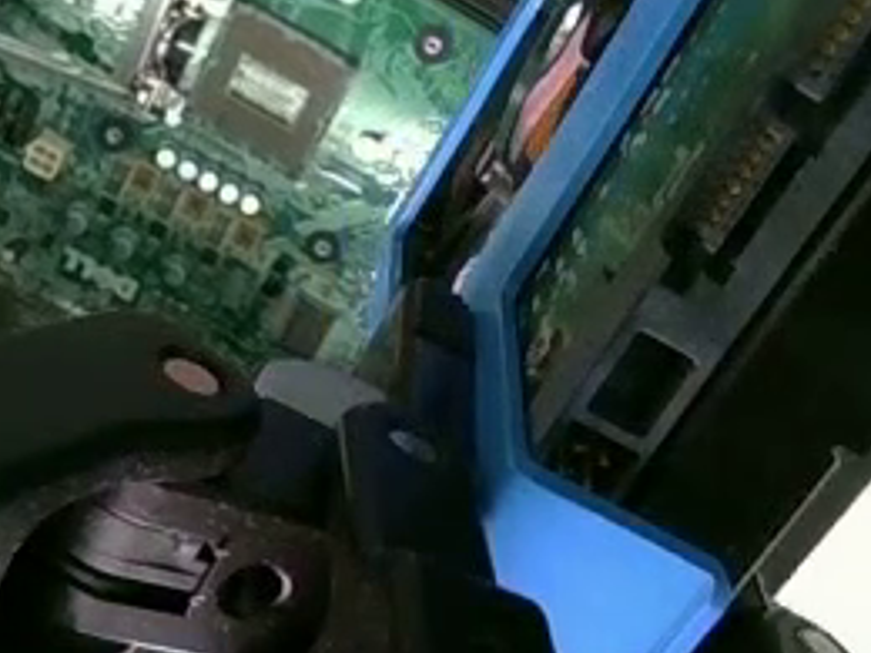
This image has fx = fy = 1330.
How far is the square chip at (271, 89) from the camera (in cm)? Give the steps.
True span ≈ 4.2 cm
Edge pixels: (208, 57), (330, 119)
Span in pixels = √((330 − 208)² + (119 − 57)²) = 137 px
Depth = focal length × true span / span in pixels = 1330 × 4.2 / 137 = 40.8 cm
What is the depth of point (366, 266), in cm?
44.2
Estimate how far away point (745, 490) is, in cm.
13.5
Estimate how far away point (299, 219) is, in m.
0.435
